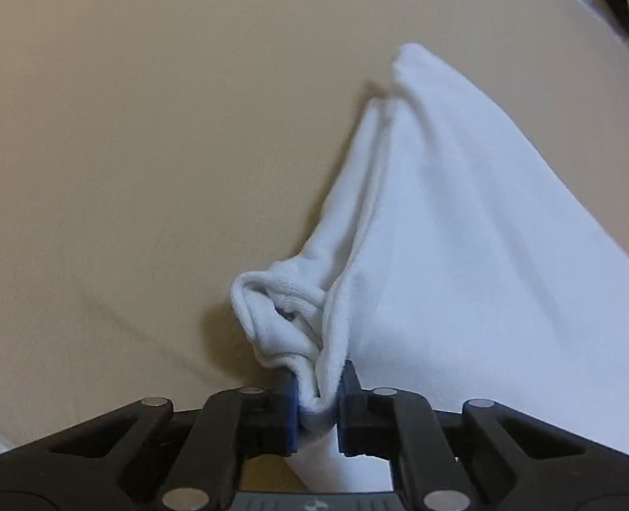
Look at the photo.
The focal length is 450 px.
[request] Along the viewing direction, how far away is the spot at column 576, row 379, in centimetres?
[reply] 23.1
[request] between the tan bed sheet seen at column 94, row 133 and the white garment seen at column 482, row 282 which is further from camera
[reply] white garment
[request] how far away is the spot at column 92, row 403 from the camera in this shot
Give it in centimetres.
[reply] 14.3
[request] I'm trying to tell which is farther from the camera, the spot at column 7, row 439 or the spot at column 162, row 303.
[reply] spot at column 162, row 303
[request] The spot at column 37, row 222 or the spot at column 574, row 286, which one's closer?
[reply] spot at column 37, row 222
[request] i need the depth for the spot at column 9, row 152
Give it in centimetres.
[reply] 16.5
